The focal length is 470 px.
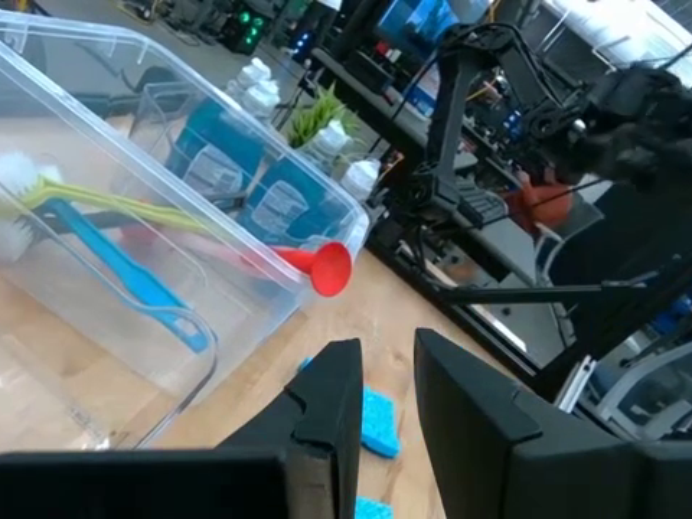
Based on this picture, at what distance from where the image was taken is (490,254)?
1124 millimetres

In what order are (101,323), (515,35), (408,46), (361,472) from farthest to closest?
(408,46)
(515,35)
(361,472)
(101,323)

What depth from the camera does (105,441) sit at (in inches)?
10.79

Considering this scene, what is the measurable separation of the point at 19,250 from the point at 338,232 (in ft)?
0.78

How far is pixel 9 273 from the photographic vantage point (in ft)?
1.02

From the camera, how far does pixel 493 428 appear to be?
6.2 centimetres

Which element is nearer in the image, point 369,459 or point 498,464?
point 498,464

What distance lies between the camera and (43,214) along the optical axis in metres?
0.28

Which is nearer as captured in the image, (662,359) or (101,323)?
(101,323)

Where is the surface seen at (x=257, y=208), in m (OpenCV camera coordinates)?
(-0.087, -0.050, 0.459)

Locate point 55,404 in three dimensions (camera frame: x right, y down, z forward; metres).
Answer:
(-0.172, 0.086, 0.271)

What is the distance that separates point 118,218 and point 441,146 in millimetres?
570

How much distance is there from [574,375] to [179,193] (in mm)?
693

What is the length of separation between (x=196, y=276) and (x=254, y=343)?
57 millimetres

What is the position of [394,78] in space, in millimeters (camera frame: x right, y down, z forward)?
(127, -478, 1239)

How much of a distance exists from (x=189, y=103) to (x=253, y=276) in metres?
0.23

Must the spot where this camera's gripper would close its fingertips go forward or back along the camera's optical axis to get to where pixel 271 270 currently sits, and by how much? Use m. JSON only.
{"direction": "forward", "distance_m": 0.141}

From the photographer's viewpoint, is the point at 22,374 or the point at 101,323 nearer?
the point at 22,374

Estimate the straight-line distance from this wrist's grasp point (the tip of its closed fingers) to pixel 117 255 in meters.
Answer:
0.23

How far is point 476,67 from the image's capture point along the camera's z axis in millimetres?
754

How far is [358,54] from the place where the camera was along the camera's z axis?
3.846 ft

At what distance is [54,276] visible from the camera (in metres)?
0.30

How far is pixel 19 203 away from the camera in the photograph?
281 millimetres

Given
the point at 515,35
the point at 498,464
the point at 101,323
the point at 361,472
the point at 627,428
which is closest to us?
the point at 498,464

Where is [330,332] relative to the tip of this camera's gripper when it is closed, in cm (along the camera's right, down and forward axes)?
(-2.6, 6.1, 41.3)

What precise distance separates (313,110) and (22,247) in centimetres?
47.2

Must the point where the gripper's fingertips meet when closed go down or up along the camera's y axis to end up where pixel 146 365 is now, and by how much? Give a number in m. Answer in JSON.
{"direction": "down", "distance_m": 0.053}
